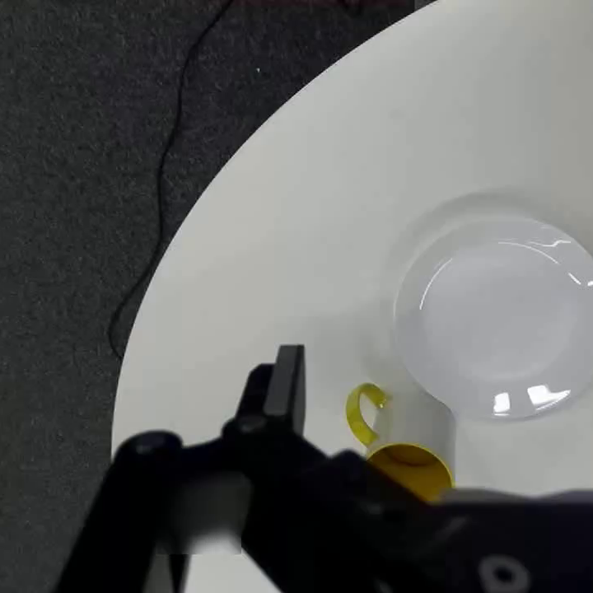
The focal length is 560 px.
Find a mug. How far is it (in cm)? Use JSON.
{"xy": [409, 459], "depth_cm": 56.9}
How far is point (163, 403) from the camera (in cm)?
61.9
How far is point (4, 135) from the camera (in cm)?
136.3
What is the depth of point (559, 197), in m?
0.476
